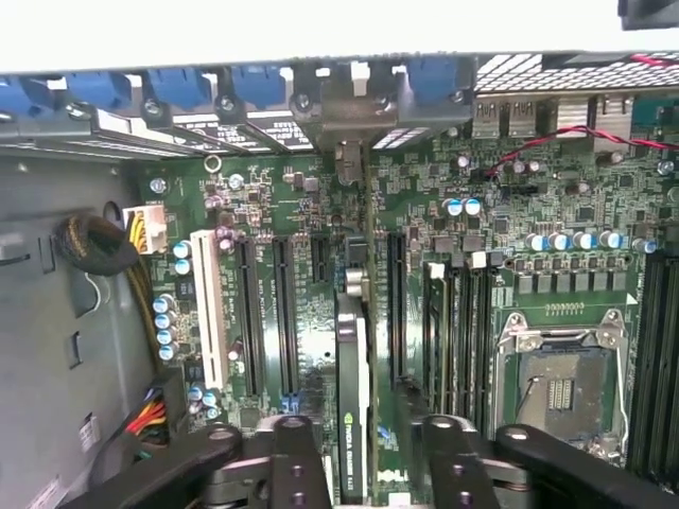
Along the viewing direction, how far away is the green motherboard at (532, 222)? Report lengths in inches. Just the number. 9
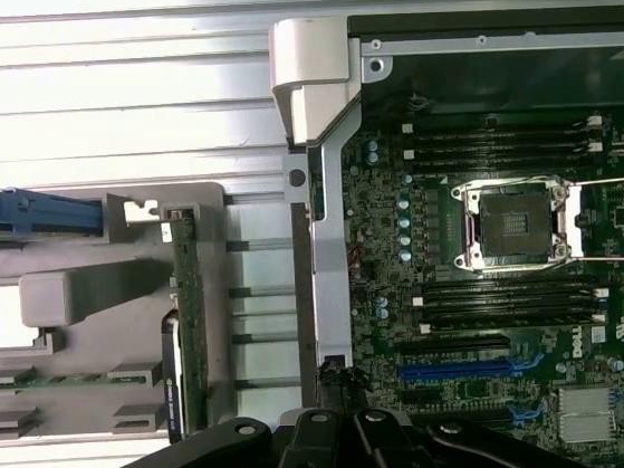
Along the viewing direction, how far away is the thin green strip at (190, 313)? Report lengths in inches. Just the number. 12
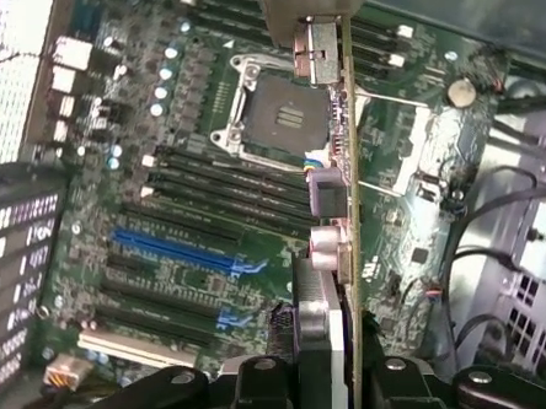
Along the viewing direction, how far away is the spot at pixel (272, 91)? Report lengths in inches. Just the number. 13
